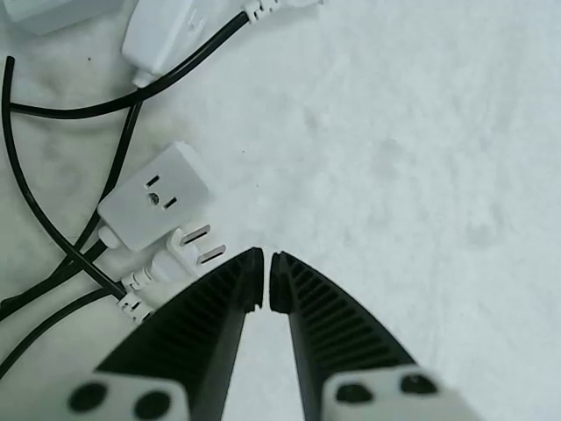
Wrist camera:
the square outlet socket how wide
The estimated width of the square outlet socket is 3.0 cm.
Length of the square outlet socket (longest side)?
At full length, the square outlet socket measures close to 4.9 cm.
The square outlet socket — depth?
The estimated depth of the square outlet socket from the camera is 17.3 cm.
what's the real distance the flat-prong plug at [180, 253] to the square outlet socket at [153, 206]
distance from the flat-prong plug to the square outlet socket is roughly 2.4 cm
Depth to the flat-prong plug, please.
The flat-prong plug has a depth from the camera of 18.0 cm.
